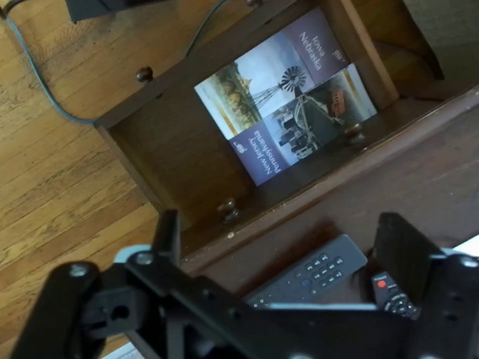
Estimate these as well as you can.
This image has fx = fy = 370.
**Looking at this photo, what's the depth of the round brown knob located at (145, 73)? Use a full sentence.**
From where the picture was taken, the round brown knob located at (145, 73) is about 52.3cm away.

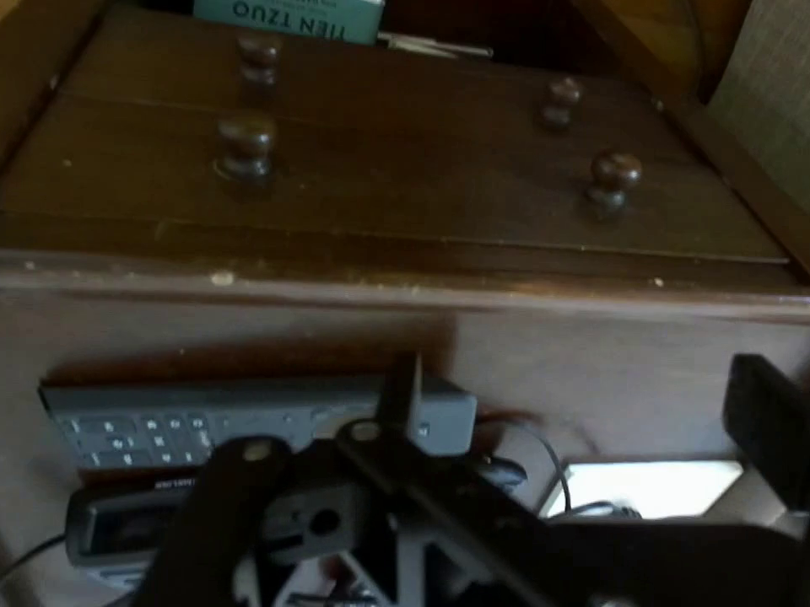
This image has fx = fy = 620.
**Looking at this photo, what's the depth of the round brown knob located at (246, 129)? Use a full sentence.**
From where the picture was taken, the round brown knob located at (246, 129) is about 27.3cm away.

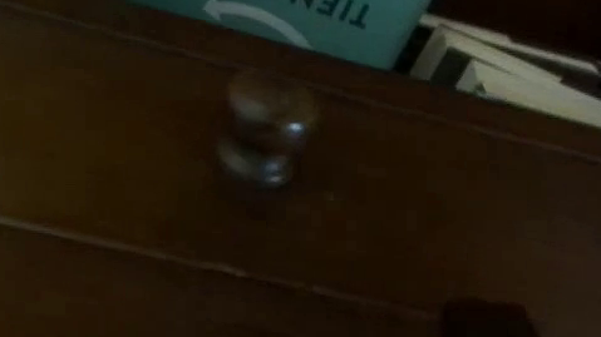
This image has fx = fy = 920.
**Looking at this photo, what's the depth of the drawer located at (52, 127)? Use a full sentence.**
From where the picture was taken, the drawer located at (52, 127) is about 24.1cm away.

